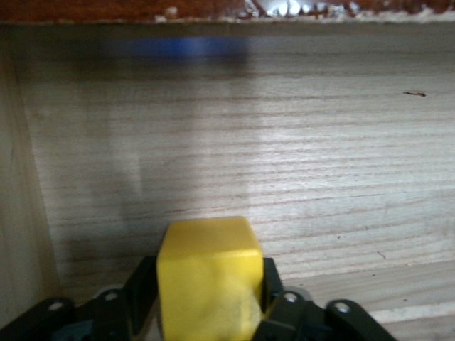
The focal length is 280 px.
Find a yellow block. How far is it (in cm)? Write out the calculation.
Location: (210, 268)
Edge pixels: (158, 279), (261, 279)
Apparent size = 261 - 158 = 103 px
Real size ~ 4.9 cm
Depth = focal length * real size / apparent size = 280 * 4.9 / 103 = 13.3 cm
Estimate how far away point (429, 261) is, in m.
0.193
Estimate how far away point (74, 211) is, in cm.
15.8
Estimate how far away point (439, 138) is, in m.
0.179
